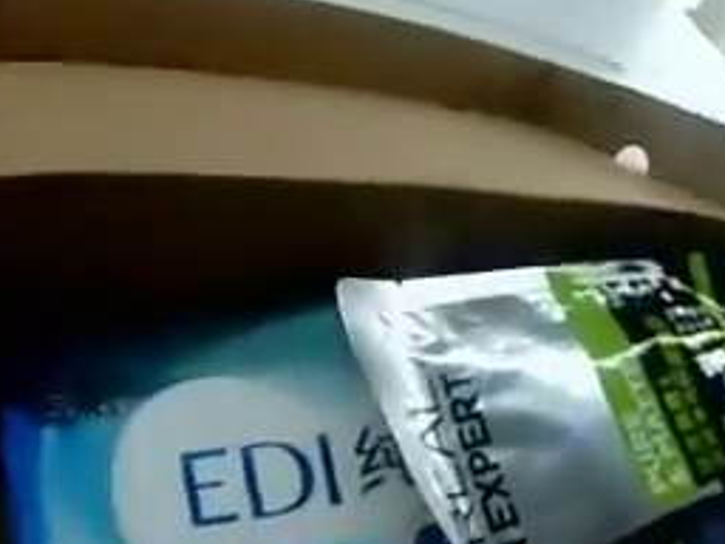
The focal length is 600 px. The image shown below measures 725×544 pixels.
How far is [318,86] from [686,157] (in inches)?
6.95

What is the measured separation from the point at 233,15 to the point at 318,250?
0.495 ft

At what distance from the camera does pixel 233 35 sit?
244mm

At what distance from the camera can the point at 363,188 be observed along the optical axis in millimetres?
133

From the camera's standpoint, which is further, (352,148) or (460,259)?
(460,259)

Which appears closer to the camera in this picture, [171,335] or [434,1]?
[171,335]

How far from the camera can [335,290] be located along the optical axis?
15.4cm

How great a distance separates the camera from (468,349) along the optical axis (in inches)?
5.73

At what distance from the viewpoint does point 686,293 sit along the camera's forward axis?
0.584 feet

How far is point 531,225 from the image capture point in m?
0.16

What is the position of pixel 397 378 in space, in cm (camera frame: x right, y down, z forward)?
(0.8, 2.5, 13.9)

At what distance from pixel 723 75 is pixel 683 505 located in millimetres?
854

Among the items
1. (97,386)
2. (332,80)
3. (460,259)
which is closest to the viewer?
(97,386)

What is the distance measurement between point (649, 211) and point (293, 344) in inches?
4.81

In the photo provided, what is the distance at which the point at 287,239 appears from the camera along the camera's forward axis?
13.7cm

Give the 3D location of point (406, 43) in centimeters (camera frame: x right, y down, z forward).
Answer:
(1.8, -11.2, 28.0)

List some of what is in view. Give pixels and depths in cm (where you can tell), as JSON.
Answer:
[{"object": "open cardboard shoe box", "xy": [273, 128]}, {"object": "blue wipes pack", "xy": [174, 511], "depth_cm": 12.3}]

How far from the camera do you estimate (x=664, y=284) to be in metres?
0.18
